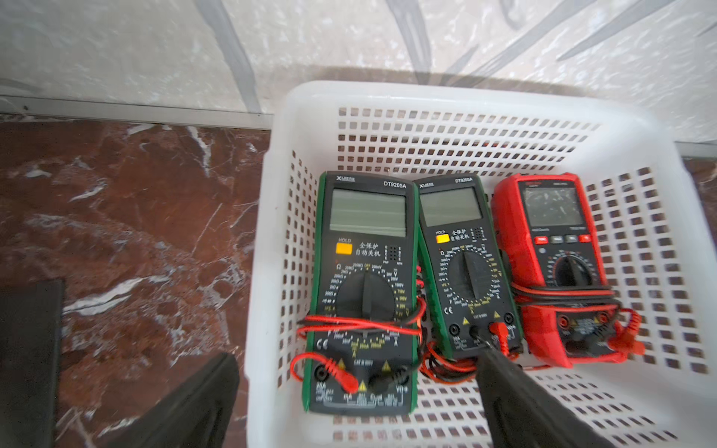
Question: Find a white perforated basket and give the pixel.
Answer: column 295, row 100

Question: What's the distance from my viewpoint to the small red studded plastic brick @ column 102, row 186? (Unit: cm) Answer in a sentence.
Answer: I can't tell, because I don't see any small red studded plastic brick.

